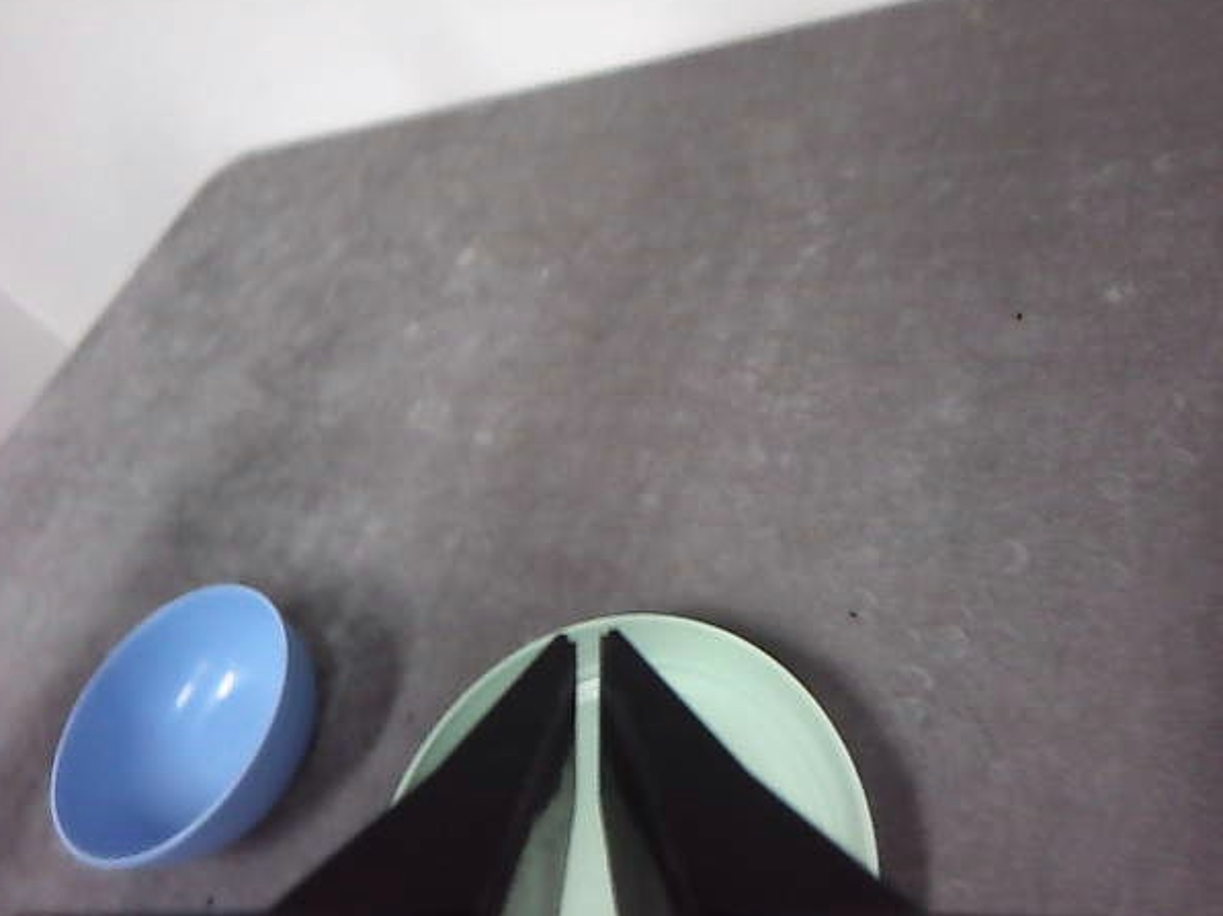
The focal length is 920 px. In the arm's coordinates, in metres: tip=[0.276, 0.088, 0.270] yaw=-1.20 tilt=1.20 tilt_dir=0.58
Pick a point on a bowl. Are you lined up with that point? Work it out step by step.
Bowl: pixel (181, 724)
Where the gripper would land if lowered straight down: below the image
Gap right in the image ≈ -0.346 m
Gap up in the image ≈ 0.169 m
Image right, in the arm's axes = (cos(yaw), sin(yaw)) = (cos(-1.20), sin(-1.20)) = (0.362, -0.932)
Image up, in the arm's axes = (-sin(yaw), cos(yaw)) = (0.932, 0.362)
Move = gap right * image right + gap up * image up = -0.346 * (0.362, -0.932) + 0.169 * (0.932, 0.362) = (0.032, 0.384) m
Goal = tip + move = (0.276, 0.088) + (0.032, 0.384) = (0.308, 0.472) m
Length of the move = sqrt(0.032^2 + 0.384^2) = 0.385 m
Lined up (within 0.02 m)? 0.385 >= 0.02, so no
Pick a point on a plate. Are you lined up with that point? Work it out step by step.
Plate: pixel (775, 742)
Where the gripper would land if lowered straight down: below the image
Gap right in the image ≈ -0.038 m
Gap up in the image ≈ 0.099 m
Image right, in the arm's axes = (cos(yaw), sin(yaw)) = (cos(-1.20), sin(-1.20)) = (0.362, -0.932)
Image up, in the arm's axes = (-sin(yaw), cos(yaw)) = (0.932, 0.362)
Move = gap right * image right + gap up * image up = -0.038 * (0.362, -0.932) + 0.099 * (0.932, 0.362) = (0.079, 0.071) m
Goal = tip + move = (0.276, 0.088) + (0.079, 0.071) = (0.355, 0.159) m
Length of the move = sqrt(0.079^2 + 0.071^2) = 0.106 m
Lined up (within 0.02 m)? 0.106 >= 0.02, so no
